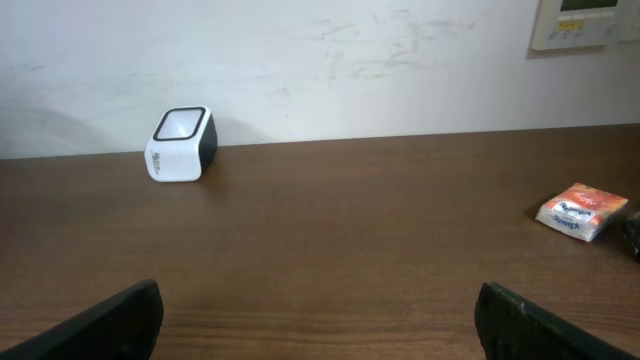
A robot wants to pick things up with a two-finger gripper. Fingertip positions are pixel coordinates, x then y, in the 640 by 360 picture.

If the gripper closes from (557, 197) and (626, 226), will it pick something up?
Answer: Yes

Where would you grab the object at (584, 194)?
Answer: [[532, 211], [607, 241]]

